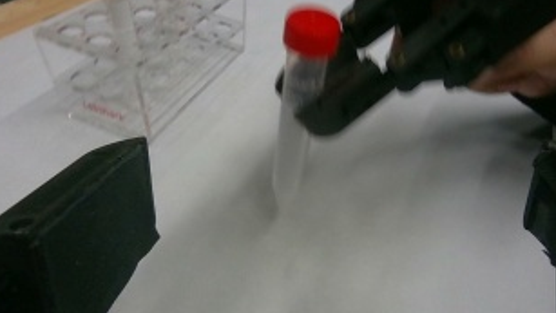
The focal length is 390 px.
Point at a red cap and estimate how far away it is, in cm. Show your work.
Location: (312, 29)
Edge pixels: (285, 26), (338, 35)
Size in pixels = √((338 - 285)² + (35 - 26)²) = 54 px
Actual size ≈ 2.0 cm
Distance from the camera = focal length · actual size / size in pixels = 390 · 2.0 / 54 = 14.4 cm
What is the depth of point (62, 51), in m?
0.264
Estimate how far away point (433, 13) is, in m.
0.193
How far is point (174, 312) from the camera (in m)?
0.210
